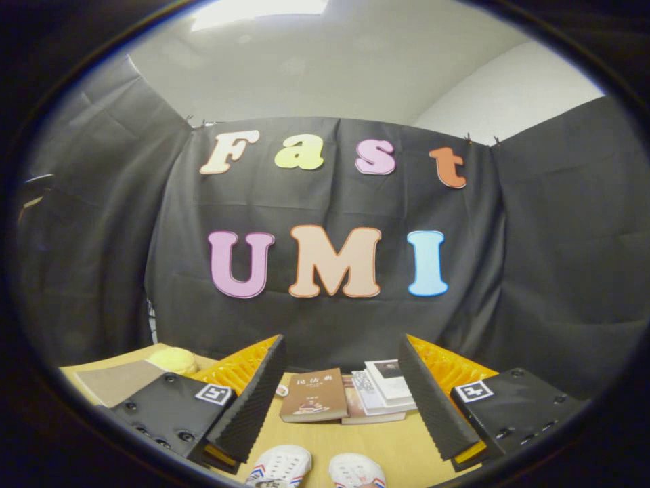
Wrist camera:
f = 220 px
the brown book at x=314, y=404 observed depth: 40.6 cm
